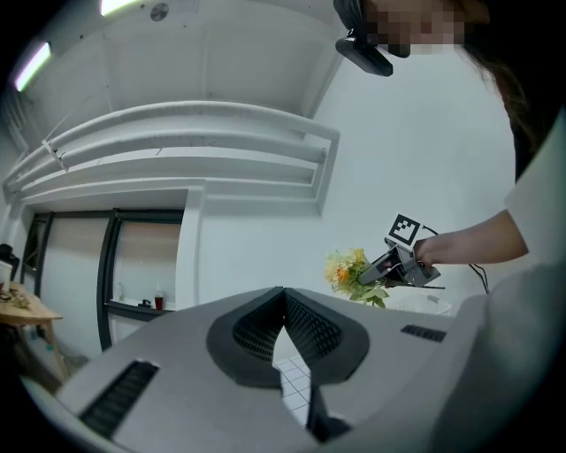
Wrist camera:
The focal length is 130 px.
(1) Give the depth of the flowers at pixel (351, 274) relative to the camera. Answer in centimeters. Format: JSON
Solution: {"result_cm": 28.6}
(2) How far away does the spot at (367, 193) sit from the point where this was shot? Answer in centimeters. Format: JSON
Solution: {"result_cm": 68.3}
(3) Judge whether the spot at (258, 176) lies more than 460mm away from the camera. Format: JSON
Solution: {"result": true}
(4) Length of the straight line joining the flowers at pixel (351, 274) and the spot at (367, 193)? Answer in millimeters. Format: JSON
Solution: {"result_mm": 594}
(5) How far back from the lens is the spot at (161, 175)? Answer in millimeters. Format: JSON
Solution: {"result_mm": 858}
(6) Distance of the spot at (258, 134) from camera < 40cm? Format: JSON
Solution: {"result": false}
